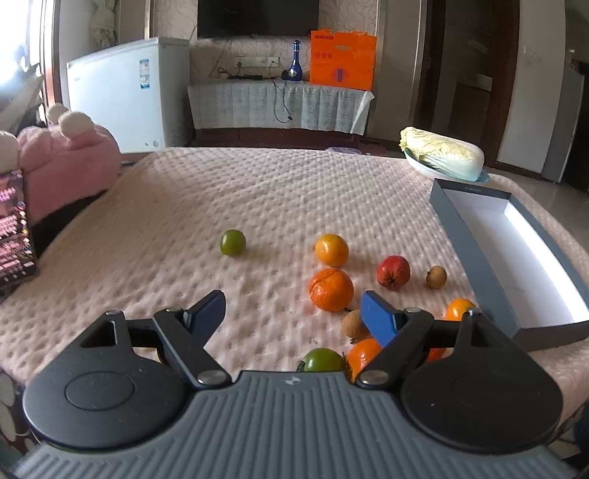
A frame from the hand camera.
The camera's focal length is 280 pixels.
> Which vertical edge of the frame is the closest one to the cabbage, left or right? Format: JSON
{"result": "right"}
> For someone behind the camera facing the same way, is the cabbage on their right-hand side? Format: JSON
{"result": "yes"}
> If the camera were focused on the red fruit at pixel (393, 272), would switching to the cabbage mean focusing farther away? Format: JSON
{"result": "yes"}
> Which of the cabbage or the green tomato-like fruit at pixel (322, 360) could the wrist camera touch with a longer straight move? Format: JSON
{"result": "the cabbage"}
